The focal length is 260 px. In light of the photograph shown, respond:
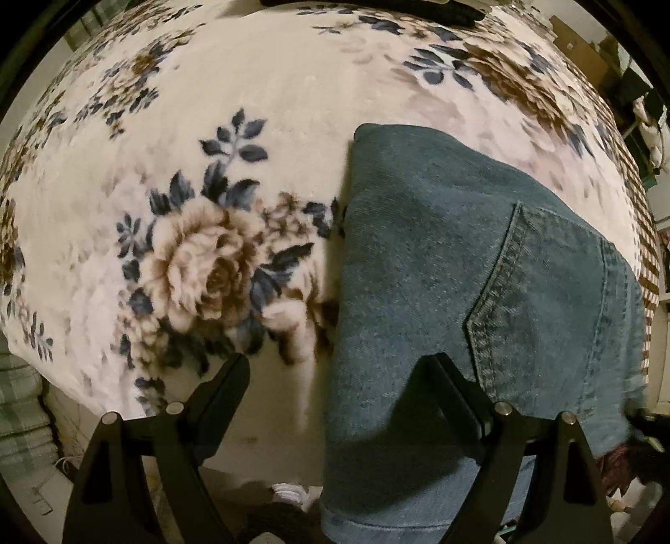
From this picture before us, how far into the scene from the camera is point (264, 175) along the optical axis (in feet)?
0.616

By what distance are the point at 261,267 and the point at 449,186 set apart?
0.146 meters

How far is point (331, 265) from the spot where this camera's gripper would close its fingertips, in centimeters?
7.7

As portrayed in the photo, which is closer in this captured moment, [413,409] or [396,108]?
[413,409]

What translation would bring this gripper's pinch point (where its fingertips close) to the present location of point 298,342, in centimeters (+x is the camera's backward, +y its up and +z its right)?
(-5.8, -1.1, -3.0)

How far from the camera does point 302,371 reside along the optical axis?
187 mm

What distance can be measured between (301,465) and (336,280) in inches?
6.44

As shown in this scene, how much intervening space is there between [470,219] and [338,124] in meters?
0.134

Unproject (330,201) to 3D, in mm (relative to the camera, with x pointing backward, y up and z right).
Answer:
(-190, 62, -6)

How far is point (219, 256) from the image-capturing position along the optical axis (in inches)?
7.61

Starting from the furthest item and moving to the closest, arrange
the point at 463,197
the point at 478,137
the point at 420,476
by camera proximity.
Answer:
the point at 478,137 > the point at 463,197 > the point at 420,476

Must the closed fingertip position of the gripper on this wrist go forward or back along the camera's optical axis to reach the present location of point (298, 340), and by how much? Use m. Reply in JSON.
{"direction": "forward", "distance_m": 0.058}

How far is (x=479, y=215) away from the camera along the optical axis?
0.130 m

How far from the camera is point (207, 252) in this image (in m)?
0.193

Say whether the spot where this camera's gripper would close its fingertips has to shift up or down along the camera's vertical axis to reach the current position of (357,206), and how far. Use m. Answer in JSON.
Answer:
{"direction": "up", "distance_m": 0.080}

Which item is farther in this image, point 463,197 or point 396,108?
point 396,108

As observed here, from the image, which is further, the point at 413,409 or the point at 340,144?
the point at 340,144

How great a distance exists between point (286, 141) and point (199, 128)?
0.091 m

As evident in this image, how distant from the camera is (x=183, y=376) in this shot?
18.2cm

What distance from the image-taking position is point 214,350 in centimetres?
18.7

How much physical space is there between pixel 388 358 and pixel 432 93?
241mm

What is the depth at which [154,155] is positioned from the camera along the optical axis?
0.594 ft

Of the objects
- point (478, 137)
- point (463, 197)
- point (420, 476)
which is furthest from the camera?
point (478, 137)

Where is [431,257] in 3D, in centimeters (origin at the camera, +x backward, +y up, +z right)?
(-12.6, 1.3, 4.8)

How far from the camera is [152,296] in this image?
189 millimetres

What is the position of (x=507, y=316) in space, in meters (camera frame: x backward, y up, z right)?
(-0.117, -0.018, 0.092)

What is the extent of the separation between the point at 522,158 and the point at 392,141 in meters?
0.147
